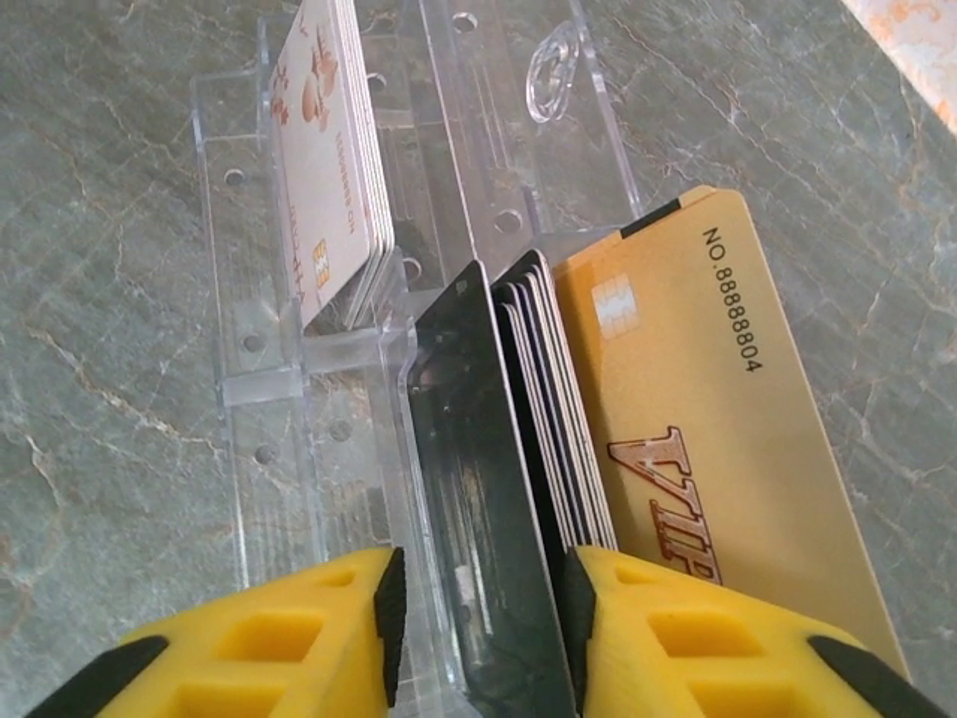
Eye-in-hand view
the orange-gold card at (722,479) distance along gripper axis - 8 millimetres.
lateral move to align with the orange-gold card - 39 millimetres right.
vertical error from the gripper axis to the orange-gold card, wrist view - 12 millimetres up.
